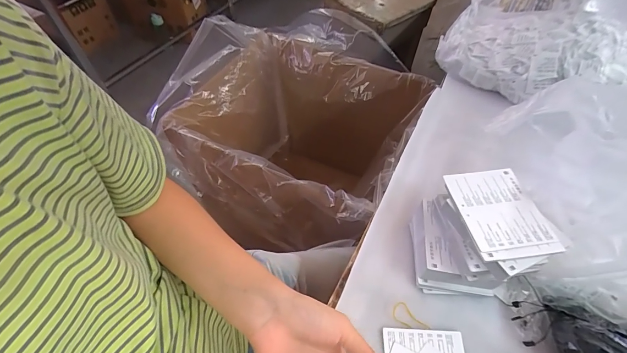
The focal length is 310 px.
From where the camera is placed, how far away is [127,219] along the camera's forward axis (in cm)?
31.2

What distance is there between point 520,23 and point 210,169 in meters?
0.767

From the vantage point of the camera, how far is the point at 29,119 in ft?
0.589

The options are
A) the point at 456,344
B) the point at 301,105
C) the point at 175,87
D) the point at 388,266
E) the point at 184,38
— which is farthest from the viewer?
the point at 184,38

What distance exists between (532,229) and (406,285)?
155mm

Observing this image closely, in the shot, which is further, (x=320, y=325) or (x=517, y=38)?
(x=517, y=38)

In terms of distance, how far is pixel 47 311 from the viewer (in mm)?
185

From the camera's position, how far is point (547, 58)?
549 millimetres

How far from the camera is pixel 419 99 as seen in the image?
93.4cm

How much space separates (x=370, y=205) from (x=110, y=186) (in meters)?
0.487

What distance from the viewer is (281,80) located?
40.25 inches

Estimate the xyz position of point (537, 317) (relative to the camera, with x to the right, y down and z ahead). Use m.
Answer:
(0.254, 0.160, 0.354)

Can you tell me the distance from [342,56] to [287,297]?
2.769ft

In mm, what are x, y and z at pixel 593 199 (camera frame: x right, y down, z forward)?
(331, 27, 369)

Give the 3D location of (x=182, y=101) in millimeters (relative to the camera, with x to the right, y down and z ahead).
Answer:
(-332, -188, 789)

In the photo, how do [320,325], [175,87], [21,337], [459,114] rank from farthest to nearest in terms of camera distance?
[175,87] > [459,114] > [320,325] > [21,337]

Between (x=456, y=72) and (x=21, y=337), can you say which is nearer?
(x=21, y=337)

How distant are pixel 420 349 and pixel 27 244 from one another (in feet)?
1.189

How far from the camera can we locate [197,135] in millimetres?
774

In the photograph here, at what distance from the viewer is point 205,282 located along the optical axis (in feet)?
0.941

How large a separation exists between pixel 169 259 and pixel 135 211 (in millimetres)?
59

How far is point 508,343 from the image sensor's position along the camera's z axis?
359 millimetres

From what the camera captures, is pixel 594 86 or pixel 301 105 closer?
pixel 594 86
